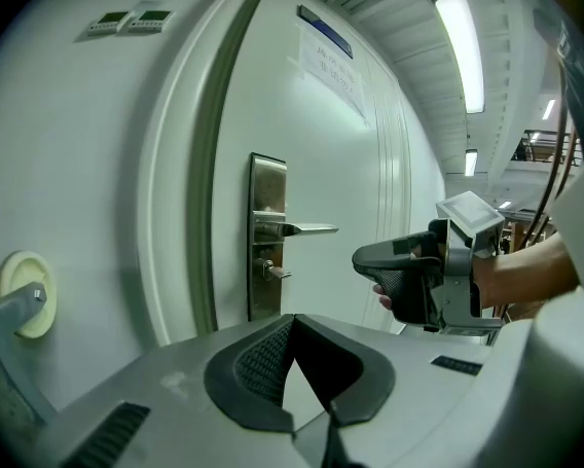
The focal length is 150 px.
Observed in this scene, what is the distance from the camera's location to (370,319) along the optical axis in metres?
0.610

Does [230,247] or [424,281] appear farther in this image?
[230,247]

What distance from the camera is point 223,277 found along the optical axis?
23.2cm

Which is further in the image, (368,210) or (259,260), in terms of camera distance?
(368,210)

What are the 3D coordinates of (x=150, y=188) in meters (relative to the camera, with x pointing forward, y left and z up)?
(0.172, 0.201, 0.066)

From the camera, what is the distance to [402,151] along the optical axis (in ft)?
2.277

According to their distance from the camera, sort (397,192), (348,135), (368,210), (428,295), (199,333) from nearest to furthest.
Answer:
(428,295) < (199,333) < (348,135) < (368,210) < (397,192)

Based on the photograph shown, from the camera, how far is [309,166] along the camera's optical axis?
31.9 cm

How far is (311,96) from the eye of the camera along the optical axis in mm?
305

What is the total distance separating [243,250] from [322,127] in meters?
0.338

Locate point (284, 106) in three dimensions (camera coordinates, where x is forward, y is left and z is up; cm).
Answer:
(26.7, 1.5, 26.1)

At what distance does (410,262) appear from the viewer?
146 millimetres

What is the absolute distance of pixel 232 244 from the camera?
23.8cm

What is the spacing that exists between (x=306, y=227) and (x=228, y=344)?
0.194 meters

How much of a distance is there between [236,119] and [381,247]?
293 mm

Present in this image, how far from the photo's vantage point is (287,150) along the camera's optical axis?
0.282 metres

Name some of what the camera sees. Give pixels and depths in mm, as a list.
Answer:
- plate (266, 232): 259 mm
- small key (274, 273): 274 mm
- lever (301, 228): 232 mm

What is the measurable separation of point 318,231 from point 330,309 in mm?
278
